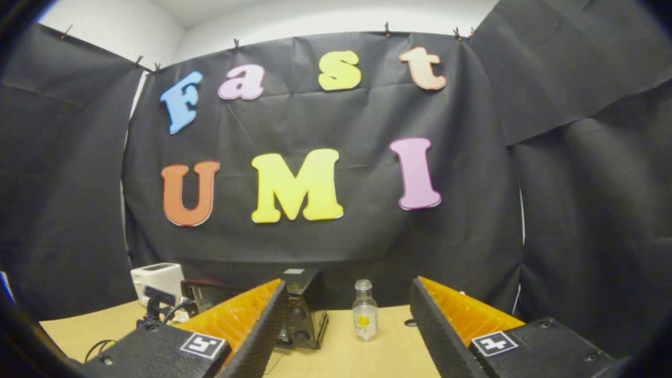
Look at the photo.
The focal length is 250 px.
Input: For point (506,340) and point (453,59), whose distance to the camera is larger?
Output: point (453,59)
Input: From the camera, how far is point (133,208)?
Output: 87.7 cm
Input: Estimate the camera's range to point (358,41).
Output: 99.4 cm
